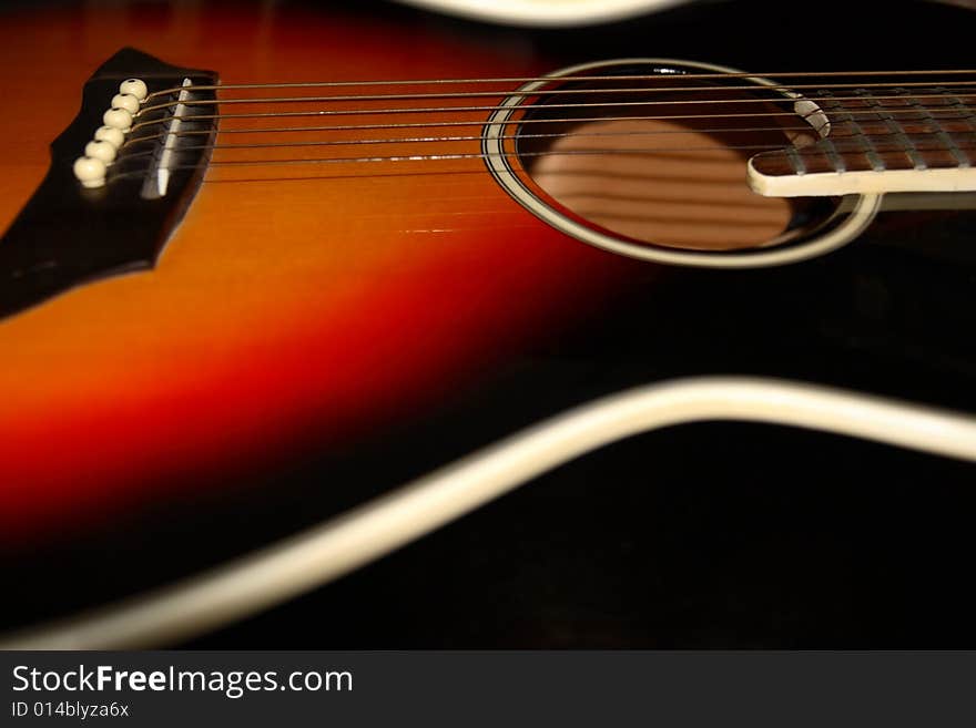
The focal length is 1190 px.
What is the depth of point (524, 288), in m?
0.303
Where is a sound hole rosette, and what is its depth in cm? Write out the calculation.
Location: (644, 250)
Endpoints: (485, 131), (851, 241)
Apparent size = √((851 − 485)² + (241 − 131)²) = 382 px
Physical size ≈ 10.4 cm
Distance = focal length × physical size / apparent size = 1190 × 10.4 / 382 = 32.4 cm
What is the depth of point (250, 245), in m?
0.307
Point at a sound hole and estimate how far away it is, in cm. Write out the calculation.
Location: (666, 161)
Endpoints: (519, 136), (832, 205)
Apparent size = √((832 − 519)² + (205 − 136)²) = 321 px
Physical size ≈ 10.5 cm
Distance = focal length × physical size / apparent size = 1190 × 10.5 / 321 = 38.9 cm
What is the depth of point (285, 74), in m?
0.367
